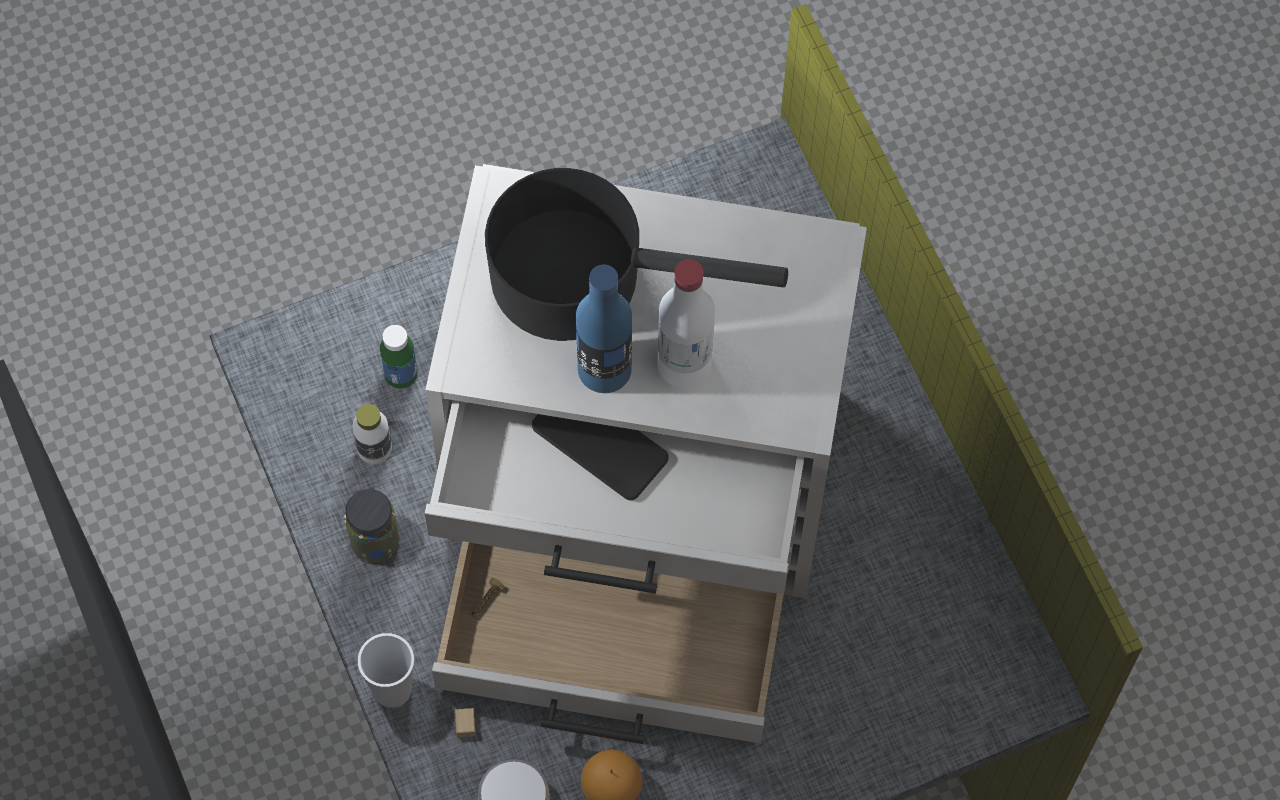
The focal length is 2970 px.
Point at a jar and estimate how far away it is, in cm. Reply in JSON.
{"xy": [371, 526], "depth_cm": 360.1}
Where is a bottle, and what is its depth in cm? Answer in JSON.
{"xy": [686, 328], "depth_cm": 315.3}
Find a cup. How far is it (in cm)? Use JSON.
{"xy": [387, 668], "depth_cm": 362.1}
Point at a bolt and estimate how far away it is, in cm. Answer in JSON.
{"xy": [488, 595], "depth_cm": 364.3}
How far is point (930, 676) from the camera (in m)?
3.640
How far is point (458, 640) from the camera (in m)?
3.634
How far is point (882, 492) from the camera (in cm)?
373.7
